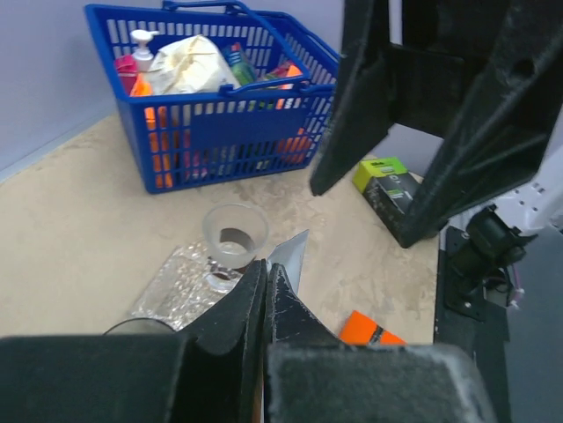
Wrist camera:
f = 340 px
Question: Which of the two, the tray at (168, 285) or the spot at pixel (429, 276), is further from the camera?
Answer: The spot at pixel (429, 276).

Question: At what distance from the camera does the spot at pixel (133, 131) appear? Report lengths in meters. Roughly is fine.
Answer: About 0.48m.

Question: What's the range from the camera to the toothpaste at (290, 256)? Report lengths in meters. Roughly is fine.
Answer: About 0.16m.

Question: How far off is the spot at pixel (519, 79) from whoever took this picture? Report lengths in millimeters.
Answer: About 127mm.

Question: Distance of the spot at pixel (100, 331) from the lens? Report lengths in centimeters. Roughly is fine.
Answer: About 41cm.

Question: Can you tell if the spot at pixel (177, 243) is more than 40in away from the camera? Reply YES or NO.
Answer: NO.

